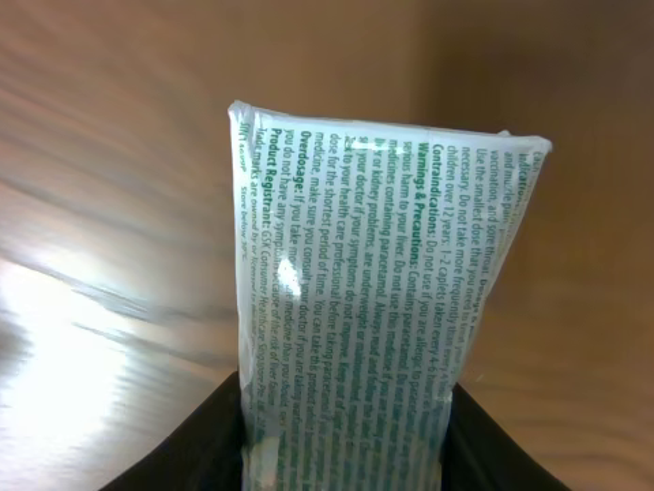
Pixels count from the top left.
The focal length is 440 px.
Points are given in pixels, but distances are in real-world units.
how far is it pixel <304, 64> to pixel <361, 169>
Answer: Approx. 6 inches.
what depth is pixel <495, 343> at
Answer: Approx. 9 inches.
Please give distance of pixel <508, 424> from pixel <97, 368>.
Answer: Approx. 8 inches.
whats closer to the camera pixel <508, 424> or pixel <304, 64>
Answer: Pixel <304, 64>.
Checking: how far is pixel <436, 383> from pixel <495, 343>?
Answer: Approx. 7 inches.
